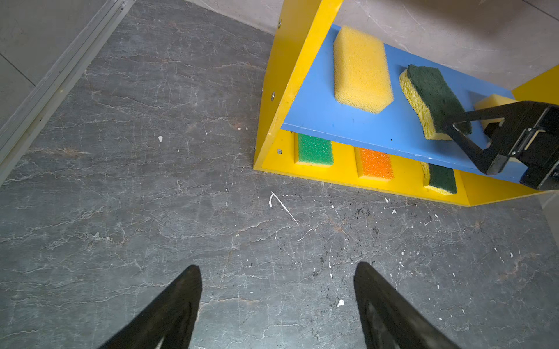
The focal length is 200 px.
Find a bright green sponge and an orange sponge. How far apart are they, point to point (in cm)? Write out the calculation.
Bright green sponge: at (313, 149), depth ≈ 35.6 cm
Orange sponge: at (373, 161), depth ≈ 38.6 cm
Gap in the image plane ≈ 12.6 cm
Depth gap = 38.6 - 35.6 = 3.0 cm
Distance = sqrt(gap in the image plane^2 + depth gap^2) = sqrt(12.6^2 + 3.0^2) = 13.0 cm
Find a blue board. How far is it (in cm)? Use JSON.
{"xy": [389, 132], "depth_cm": 26.3}
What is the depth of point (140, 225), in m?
0.27
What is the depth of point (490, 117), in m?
0.20
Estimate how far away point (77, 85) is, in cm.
31.6
